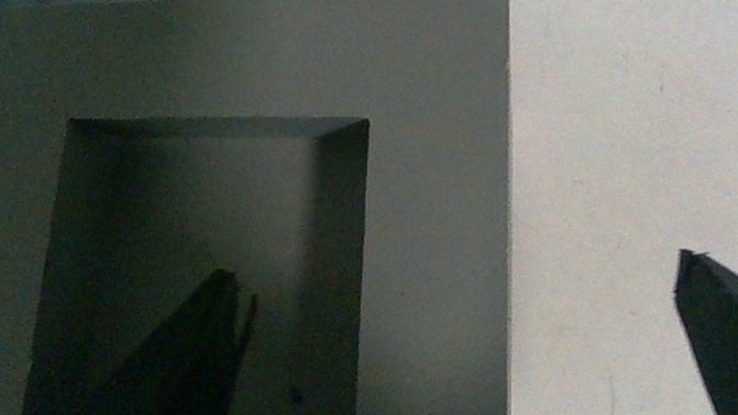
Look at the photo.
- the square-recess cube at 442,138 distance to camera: 0.10 metres
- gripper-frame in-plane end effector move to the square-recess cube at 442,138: Right by 0.00 metres, then up by 0.02 metres
